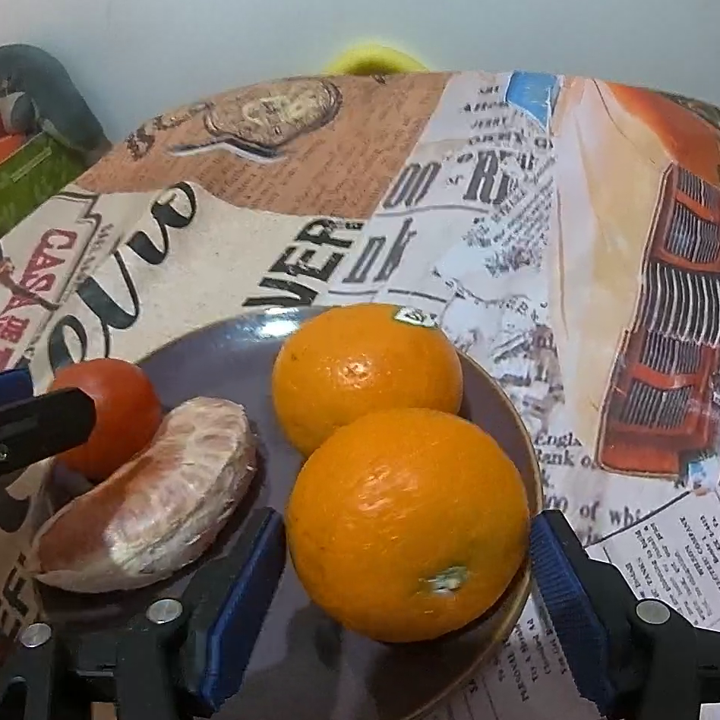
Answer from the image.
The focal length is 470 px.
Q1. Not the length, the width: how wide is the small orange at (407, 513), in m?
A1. 0.058 metres

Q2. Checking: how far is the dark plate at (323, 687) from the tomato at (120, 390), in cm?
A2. 12.3 centimetres

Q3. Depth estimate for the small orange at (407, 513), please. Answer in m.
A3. 0.098 metres

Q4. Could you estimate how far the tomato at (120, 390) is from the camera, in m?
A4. 0.150 metres

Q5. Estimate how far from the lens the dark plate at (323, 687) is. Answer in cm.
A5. 11.8 centimetres

